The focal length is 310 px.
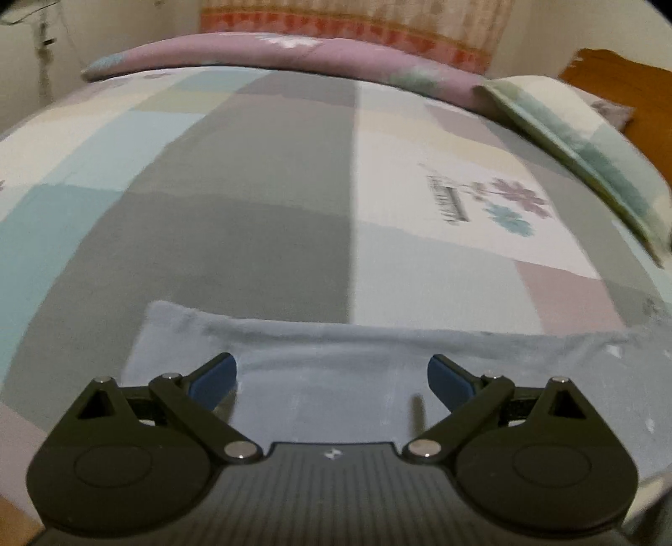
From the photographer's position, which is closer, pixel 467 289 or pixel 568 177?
pixel 467 289

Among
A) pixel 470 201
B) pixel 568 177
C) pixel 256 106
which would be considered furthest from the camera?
pixel 568 177

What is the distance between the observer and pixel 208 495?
4.4 centimetres

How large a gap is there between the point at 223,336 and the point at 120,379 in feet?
0.228

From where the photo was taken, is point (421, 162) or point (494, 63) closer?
point (421, 162)

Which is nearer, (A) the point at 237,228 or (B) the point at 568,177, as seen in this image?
(A) the point at 237,228

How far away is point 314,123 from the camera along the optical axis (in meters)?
0.428

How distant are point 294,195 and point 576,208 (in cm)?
52.6

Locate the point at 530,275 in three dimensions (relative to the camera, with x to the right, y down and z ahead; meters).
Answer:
(0.201, -0.008, 0.277)

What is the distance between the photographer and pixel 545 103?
1.996ft

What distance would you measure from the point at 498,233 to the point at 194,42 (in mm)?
981

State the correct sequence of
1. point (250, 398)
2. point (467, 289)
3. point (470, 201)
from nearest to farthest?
point (250, 398)
point (467, 289)
point (470, 201)

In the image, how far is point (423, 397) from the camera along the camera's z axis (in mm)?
168

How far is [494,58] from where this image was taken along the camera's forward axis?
1801 mm

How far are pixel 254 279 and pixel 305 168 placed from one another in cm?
16.9

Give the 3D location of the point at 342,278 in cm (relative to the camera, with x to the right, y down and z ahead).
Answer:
(0.6, -0.4, 22.5)

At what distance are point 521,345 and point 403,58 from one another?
2.870ft

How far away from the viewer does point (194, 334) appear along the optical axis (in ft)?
0.534

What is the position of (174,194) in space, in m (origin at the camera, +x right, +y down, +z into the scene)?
(-0.151, -0.085, 0.263)

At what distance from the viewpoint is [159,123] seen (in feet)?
1.244

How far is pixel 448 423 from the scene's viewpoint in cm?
7.0

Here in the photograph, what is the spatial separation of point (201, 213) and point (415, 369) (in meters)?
0.209

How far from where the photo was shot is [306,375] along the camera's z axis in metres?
0.166
